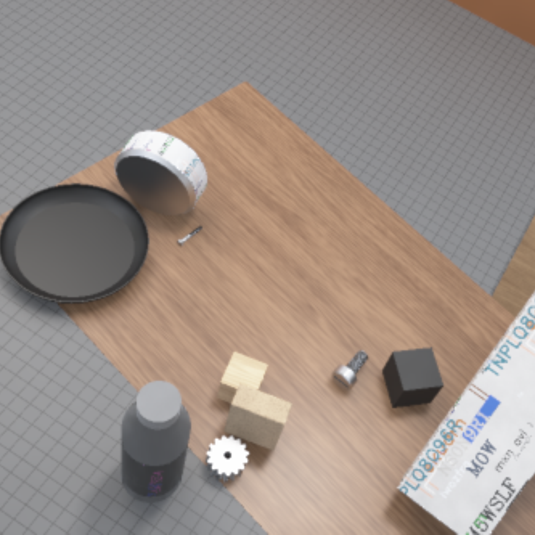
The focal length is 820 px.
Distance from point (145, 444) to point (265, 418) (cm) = 11.5
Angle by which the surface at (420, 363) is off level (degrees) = 0
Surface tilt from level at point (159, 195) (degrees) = 90
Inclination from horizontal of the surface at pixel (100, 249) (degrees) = 0
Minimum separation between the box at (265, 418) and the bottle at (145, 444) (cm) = 4.3
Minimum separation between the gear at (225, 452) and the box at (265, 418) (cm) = 0.8
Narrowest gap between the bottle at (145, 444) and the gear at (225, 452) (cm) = 1.9
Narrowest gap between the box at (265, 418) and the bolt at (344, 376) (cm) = 6.7
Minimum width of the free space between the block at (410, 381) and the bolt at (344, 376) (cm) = 1.6
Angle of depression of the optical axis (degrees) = 56
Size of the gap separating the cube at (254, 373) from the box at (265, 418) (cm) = 0.7
